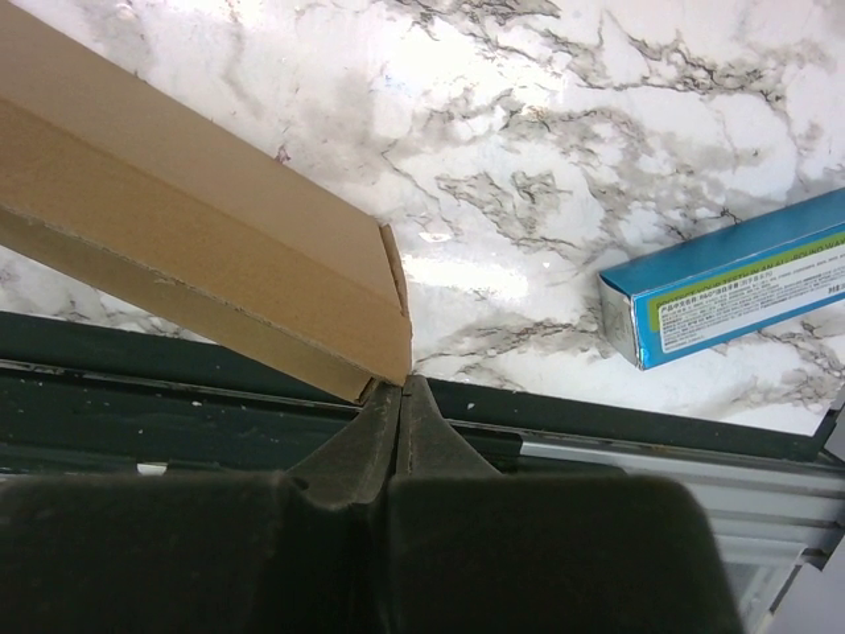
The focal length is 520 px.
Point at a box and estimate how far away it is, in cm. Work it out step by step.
Position in the image: (741, 278)
Edges: (715, 233), (749, 330)
Span in the image = sqrt((749 - 715)^2 + (330 - 233)^2) = 103 px
Physical span ≈ 6.0 cm
Distance = focal length * physical span / span in the image = 520 * 6.0 / 103 = 30.3 cm
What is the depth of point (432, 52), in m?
0.251
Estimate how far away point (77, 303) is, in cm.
26.7
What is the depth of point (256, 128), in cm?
25.1
